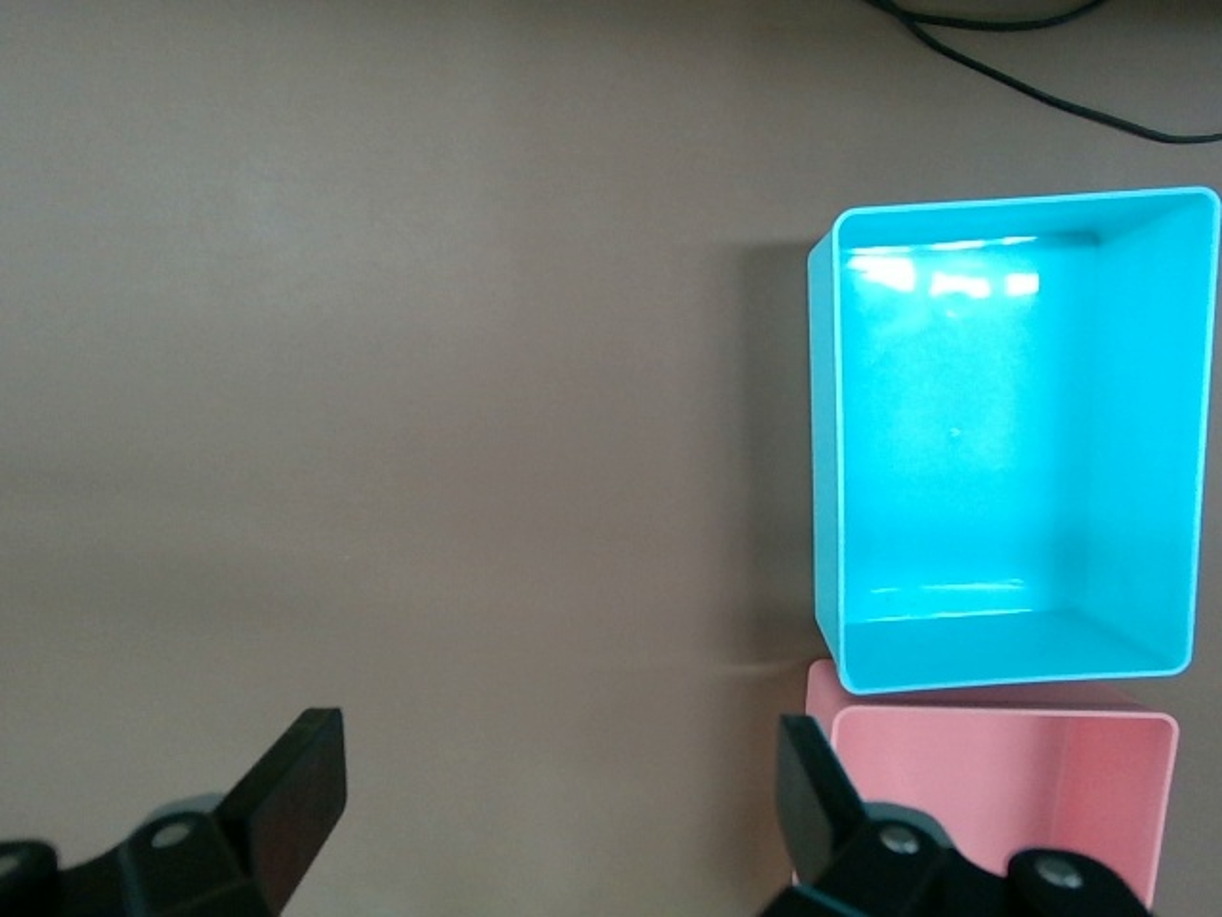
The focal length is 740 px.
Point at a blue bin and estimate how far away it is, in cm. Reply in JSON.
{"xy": [1012, 348], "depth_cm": 56.6}
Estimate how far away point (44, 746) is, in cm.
61.0
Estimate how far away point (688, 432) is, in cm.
57.4
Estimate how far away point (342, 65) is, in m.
0.532
